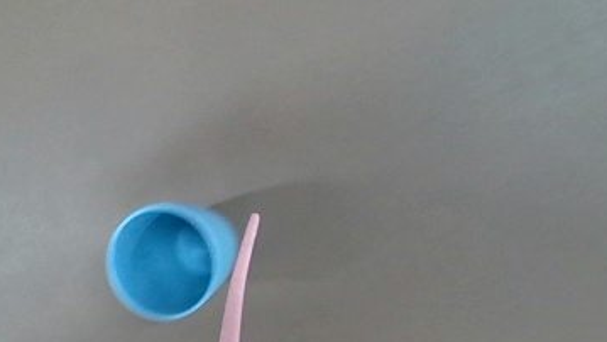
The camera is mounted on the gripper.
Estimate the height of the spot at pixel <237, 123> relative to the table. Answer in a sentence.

Relative to the table, the height of the spot at pixel <237, 123> is 0.0 inches.

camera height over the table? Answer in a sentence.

The lens's height over the table is 20.2 inches.

